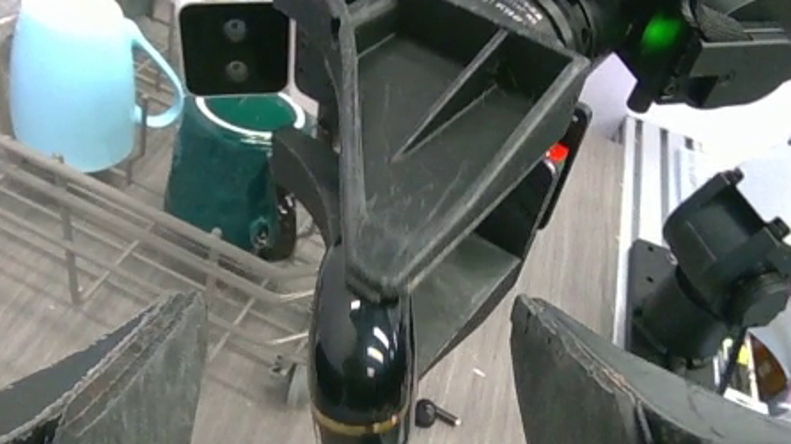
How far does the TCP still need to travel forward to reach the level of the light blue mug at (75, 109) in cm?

26.5

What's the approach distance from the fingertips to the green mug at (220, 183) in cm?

21.3

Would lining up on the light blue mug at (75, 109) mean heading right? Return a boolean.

False

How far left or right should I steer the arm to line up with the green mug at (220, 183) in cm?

left: 8.9

